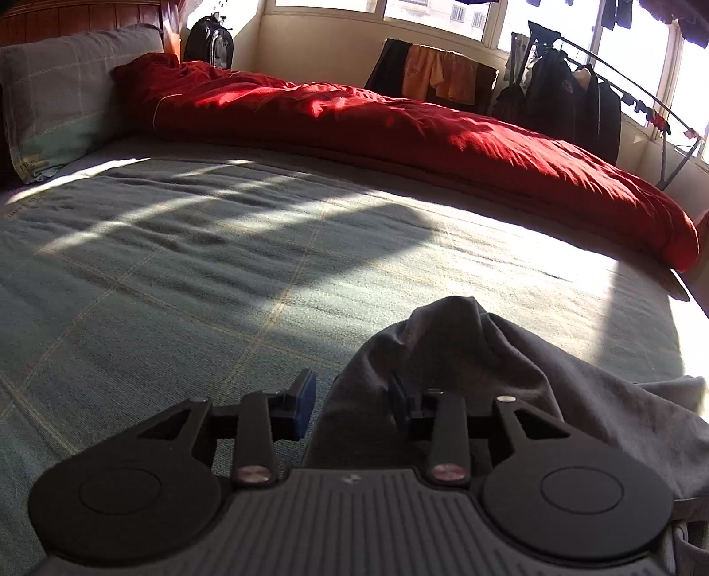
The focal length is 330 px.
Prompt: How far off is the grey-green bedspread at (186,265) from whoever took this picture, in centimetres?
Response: 29.6cm

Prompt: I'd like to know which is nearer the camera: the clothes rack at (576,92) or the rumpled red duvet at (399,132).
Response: The rumpled red duvet

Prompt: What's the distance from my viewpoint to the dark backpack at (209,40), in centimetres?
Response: 104.0cm

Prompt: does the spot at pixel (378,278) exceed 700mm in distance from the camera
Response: No

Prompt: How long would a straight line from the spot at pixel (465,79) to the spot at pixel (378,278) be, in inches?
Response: 59.2in

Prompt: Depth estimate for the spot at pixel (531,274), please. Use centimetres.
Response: 40.8cm

